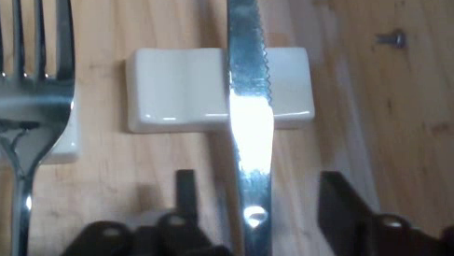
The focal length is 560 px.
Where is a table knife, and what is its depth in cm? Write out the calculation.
Location: (249, 97)
Edges: (229, 115), (272, 112)
Apparent span = sqrt((272 - 229)**2 + (115 - 112)**2) = 43 px
True span ~ 1.7 cm
Depth = focal length * true span / apparent span = 560 * 1.7 / 43 = 22.1 cm
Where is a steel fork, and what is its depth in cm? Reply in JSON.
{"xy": [25, 90], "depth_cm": 20.4}
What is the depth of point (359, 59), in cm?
24.0
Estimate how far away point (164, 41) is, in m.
0.242
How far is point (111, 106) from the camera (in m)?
0.231
